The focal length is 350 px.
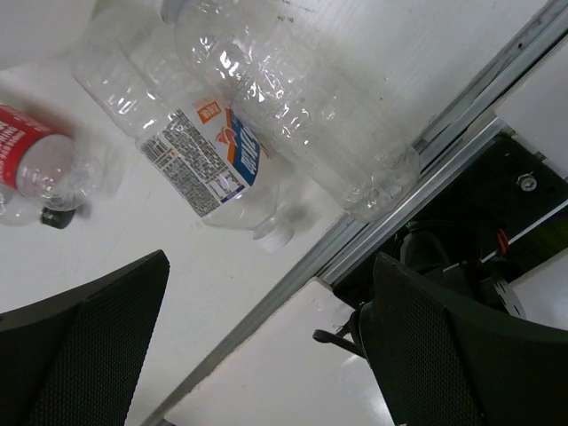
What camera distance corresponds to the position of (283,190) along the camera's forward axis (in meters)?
0.301

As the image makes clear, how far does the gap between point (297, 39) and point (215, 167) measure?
10.5 cm

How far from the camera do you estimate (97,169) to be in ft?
1.101

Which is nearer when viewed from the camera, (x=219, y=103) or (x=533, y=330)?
(x=533, y=330)

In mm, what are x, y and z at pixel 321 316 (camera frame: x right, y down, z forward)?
(39, 102, 363)

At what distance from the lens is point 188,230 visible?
1.146 feet

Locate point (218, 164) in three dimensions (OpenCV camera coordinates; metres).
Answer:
(-0.044, -0.036, 0.236)

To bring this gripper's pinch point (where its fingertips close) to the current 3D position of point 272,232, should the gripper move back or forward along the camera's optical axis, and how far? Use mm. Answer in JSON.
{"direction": "forward", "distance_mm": 123}

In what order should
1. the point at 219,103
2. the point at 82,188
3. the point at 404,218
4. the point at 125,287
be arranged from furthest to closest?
the point at 82,188 → the point at 404,218 → the point at 219,103 → the point at 125,287

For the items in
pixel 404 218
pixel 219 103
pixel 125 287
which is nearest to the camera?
pixel 125 287

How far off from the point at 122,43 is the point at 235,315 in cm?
28.9

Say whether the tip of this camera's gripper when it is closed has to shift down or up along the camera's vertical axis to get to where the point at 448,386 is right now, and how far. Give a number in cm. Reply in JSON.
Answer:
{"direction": "down", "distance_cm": 2.2}

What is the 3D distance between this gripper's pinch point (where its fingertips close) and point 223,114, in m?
0.137

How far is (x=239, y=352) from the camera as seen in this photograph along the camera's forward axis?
1.399ft

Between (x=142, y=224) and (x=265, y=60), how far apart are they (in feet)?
0.693

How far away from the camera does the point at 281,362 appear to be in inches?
16.38

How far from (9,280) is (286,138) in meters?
0.448

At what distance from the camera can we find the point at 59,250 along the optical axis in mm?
411

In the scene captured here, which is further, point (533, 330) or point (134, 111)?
point (134, 111)

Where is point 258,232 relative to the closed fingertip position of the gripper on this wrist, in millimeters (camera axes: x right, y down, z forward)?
(-14, -6, 124)

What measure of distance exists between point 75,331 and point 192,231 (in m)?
0.268

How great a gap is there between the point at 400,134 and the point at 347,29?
0.266ft

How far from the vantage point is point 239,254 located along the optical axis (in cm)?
35.0

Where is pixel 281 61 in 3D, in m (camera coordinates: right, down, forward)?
(-0.002, -0.112, 0.248)

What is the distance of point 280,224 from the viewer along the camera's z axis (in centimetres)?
27.6

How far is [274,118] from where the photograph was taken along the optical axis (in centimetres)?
27.0

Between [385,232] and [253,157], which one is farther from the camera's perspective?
[385,232]
